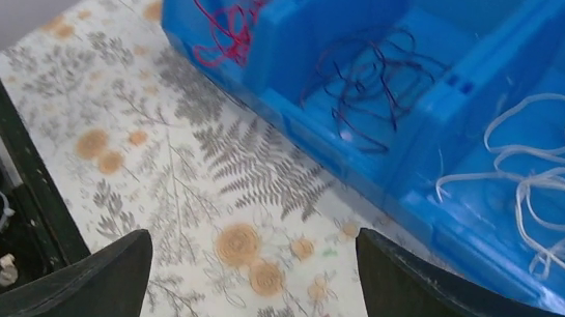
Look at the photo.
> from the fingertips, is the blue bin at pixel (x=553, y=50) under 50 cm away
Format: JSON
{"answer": true}
